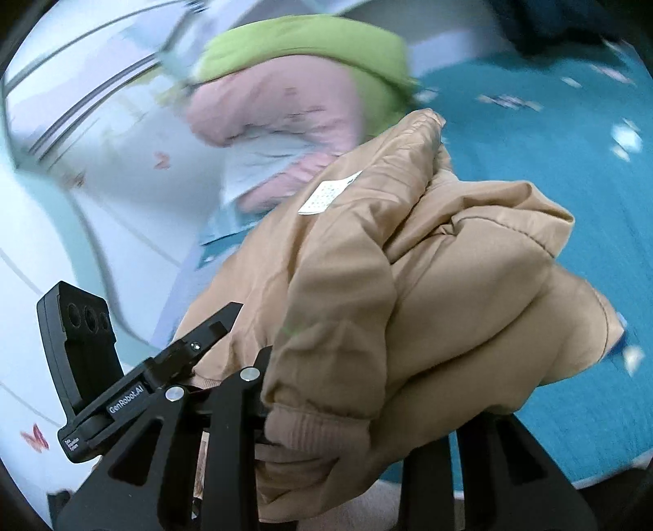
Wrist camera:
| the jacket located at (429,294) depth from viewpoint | 7.5 cm |
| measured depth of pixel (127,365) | 66.8 cm |
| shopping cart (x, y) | can't see any shopping cart |
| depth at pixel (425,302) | 7.5 cm |
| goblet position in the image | goblet not found |
